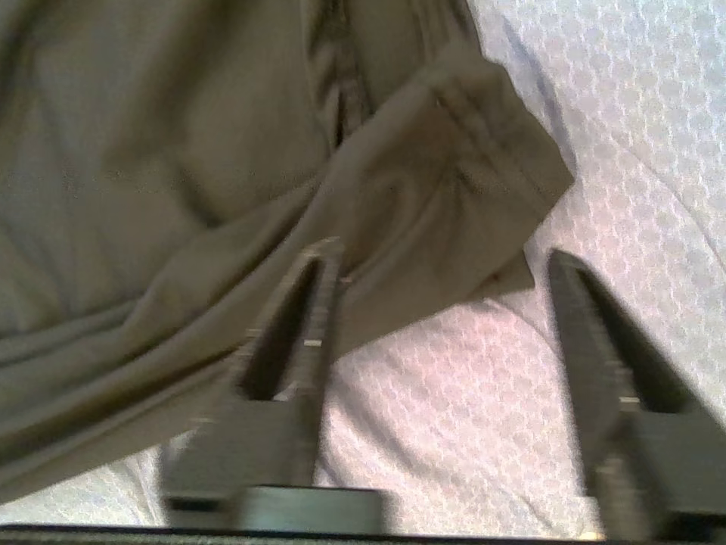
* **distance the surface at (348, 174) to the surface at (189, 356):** 100 mm
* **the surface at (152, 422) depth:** 210 mm
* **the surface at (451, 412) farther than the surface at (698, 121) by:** 36 mm
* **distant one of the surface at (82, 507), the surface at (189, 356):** The surface at (82, 507)
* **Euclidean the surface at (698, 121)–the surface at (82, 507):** 310 mm
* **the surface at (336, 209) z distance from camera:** 154 mm
